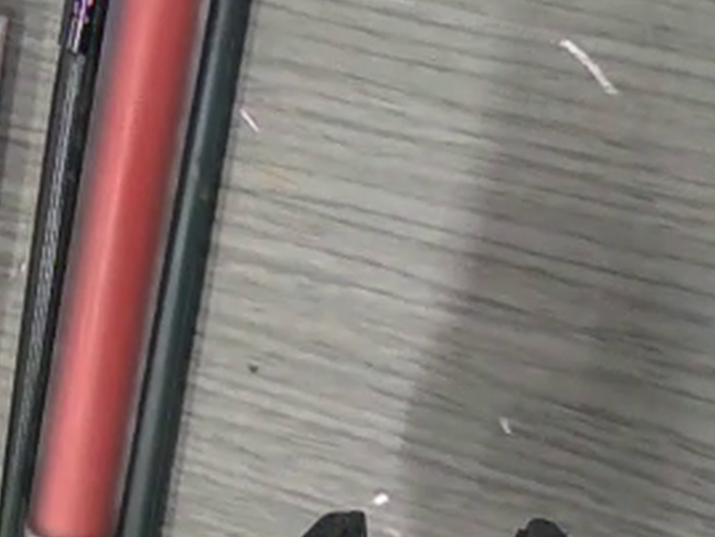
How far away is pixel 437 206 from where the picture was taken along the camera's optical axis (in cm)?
16.3

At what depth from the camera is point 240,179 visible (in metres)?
0.172

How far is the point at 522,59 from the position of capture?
0.513 ft

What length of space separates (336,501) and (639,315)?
55 millimetres

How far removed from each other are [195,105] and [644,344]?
0.236 ft

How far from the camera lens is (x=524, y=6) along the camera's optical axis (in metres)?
0.155

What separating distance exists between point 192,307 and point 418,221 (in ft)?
0.124

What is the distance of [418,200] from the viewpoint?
164mm

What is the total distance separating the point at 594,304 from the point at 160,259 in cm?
6.4

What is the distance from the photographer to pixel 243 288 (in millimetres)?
175

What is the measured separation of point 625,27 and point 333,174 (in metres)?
0.045

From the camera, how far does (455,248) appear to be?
0.536 ft

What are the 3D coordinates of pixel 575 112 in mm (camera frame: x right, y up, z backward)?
(29, 21, -155)

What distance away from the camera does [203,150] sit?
0.170m

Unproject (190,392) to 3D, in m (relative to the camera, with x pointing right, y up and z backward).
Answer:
(-0.026, -0.020, -0.181)

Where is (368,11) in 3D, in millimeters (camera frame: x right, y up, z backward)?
(2, 34, -162)

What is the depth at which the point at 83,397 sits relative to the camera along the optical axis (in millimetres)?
177

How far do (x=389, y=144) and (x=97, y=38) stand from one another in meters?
0.045
